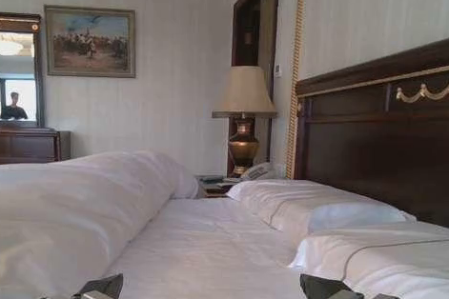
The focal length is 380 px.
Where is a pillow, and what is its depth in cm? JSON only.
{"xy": [299, 208], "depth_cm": 125.1}
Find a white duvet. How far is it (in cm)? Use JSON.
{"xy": [13, 233], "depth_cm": 65.5}
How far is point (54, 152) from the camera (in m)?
3.090
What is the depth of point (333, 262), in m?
0.835
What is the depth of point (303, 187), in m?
1.606
